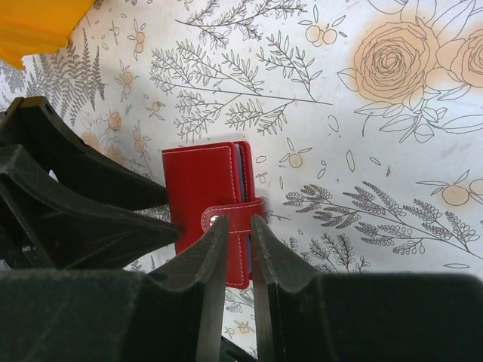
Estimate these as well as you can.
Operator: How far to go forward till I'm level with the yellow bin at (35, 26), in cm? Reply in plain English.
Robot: Along the gripper's pointing direction, the yellow bin at (35, 26) lies ahead of the fingertips by 19.4 centimeters.
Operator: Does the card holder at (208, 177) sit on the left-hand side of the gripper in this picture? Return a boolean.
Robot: true
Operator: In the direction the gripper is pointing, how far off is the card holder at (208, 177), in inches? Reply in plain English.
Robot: Counting only the direction the gripper points, the card holder at (208, 177) is ahead of the jaw tips by 2.3 inches.
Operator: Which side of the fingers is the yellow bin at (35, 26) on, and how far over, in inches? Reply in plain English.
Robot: The arm's lateral step to align the jaws with the yellow bin at (35, 26) is 7.2 inches to the left.
